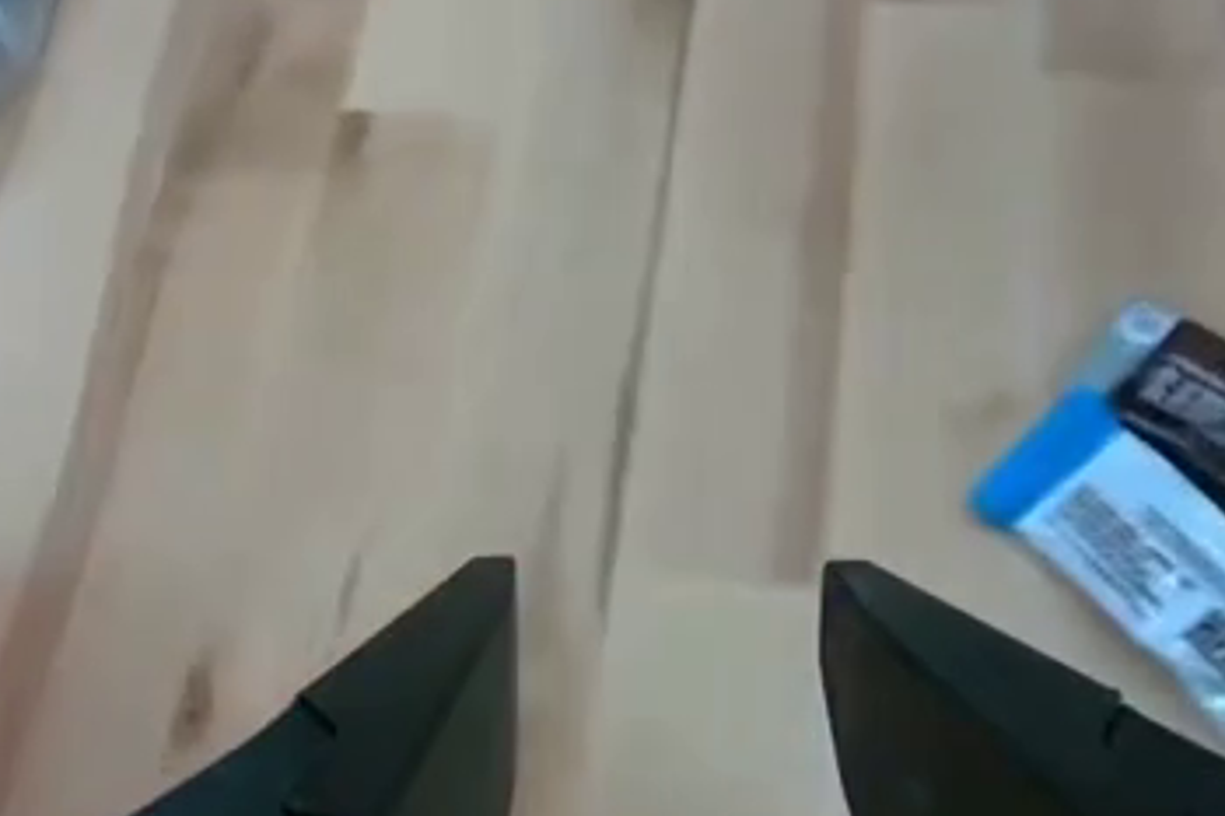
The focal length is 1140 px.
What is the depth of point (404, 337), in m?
0.268
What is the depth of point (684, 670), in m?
0.231
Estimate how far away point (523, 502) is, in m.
0.249
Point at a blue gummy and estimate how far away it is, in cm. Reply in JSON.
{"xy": [1076, 429], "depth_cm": 23.0}
